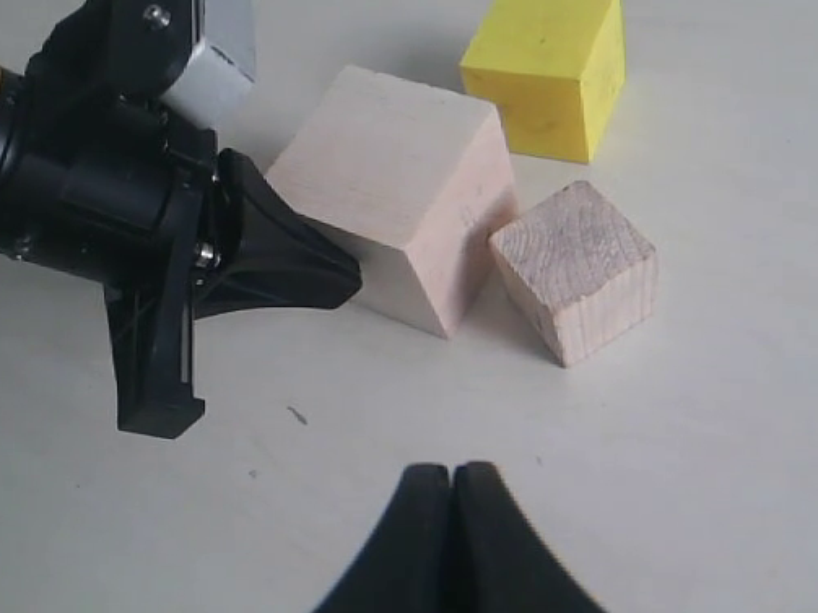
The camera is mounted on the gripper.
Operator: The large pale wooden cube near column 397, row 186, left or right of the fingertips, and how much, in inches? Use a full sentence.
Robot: I need to move sideways to line up with the large pale wooden cube near column 397, row 186, and the move is 0.7 in to the left.
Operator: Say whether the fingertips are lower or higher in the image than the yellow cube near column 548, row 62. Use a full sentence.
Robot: In the image, the fingertips appear lower than the yellow cube near column 548, row 62.
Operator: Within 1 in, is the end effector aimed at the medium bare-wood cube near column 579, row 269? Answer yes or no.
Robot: No
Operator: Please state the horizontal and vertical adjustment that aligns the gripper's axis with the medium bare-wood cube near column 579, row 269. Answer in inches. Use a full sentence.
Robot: Move the gripper 2.2 in to the right and 1.0 in down.
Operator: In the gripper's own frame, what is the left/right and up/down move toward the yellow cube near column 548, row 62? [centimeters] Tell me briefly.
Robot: Shift 5.1 cm to the right and 4.7 cm up.
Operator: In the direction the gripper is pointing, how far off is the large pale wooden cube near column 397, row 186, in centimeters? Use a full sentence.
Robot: Ignoring sideways offset, the large pale wooden cube near column 397, row 186 is ahead of the fingertips along the approach axis by 21.9 cm.
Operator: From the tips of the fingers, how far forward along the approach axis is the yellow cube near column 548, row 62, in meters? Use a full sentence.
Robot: The forward offset of the yellow cube near column 548, row 62 from the gripper's fingertips along the approach axis is 0.278 m.
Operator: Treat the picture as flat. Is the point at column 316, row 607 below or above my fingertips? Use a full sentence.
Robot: The point at column 316, row 607 appears below the fingertips in the picture.
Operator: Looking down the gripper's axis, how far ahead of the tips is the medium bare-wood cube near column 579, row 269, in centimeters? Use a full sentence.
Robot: In the gripper's forward direction, the gap from the tips to the medium bare-wood cube near column 579, row 269 measures 20.2 cm.
